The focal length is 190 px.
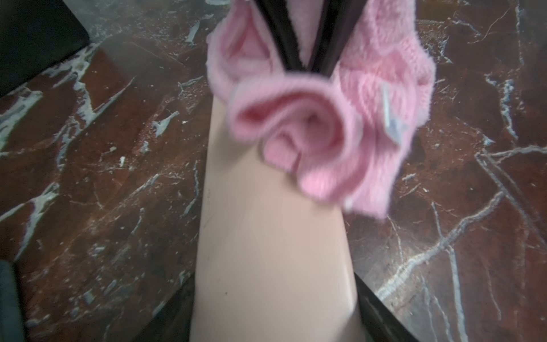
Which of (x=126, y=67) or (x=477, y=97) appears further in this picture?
(x=126, y=67)

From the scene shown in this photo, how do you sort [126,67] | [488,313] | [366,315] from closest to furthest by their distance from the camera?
[366,315] → [488,313] → [126,67]

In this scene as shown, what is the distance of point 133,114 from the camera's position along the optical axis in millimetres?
162

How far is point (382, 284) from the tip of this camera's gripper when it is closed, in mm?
60

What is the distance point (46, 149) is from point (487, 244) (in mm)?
310

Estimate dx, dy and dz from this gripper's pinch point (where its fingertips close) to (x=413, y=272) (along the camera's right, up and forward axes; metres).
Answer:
(0.077, -0.002, 0.010)

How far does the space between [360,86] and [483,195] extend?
0.112m

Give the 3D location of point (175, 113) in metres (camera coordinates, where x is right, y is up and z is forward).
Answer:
(-0.081, 0.044, 0.160)

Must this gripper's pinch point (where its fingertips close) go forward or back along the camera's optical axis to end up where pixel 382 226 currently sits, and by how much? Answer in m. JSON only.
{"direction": "forward", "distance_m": 0.020}

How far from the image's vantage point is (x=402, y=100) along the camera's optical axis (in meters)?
0.078

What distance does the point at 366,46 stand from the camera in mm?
78

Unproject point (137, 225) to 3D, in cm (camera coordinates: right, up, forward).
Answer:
(-8.8, -3.4, 12.4)

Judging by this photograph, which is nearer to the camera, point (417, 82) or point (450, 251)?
point (417, 82)

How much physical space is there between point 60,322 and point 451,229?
0.226 metres

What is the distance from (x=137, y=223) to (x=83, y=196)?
4.8cm

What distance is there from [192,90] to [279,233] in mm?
146

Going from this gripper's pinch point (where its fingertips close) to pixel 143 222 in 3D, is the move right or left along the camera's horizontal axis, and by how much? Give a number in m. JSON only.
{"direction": "left", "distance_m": 0.084}

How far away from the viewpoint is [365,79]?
0.083m

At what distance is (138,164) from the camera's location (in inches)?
5.59

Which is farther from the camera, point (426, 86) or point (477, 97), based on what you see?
point (477, 97)

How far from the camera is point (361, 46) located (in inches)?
3.08

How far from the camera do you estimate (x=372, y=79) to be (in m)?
0.082

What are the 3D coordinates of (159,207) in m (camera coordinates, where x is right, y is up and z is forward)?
(-0.076, -0.024, 0.128)

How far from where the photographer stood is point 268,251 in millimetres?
82

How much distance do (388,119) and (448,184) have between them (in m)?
0.086

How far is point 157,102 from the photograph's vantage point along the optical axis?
166mm

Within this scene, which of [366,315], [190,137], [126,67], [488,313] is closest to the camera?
[366,315]
